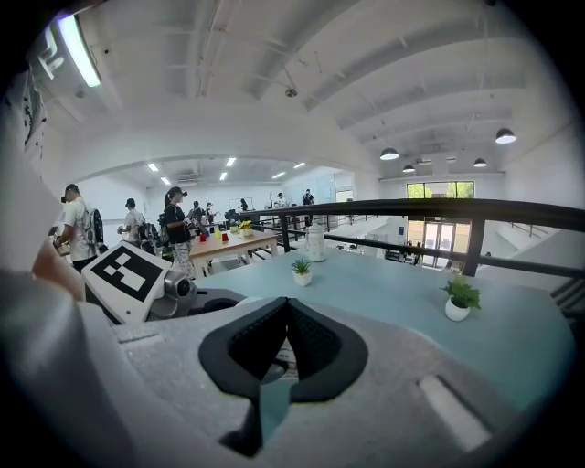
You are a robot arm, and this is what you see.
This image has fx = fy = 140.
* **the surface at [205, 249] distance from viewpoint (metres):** 1.1
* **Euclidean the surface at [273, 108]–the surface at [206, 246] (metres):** 3.6
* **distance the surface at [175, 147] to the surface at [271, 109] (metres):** 2.4
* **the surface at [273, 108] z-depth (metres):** 2.8
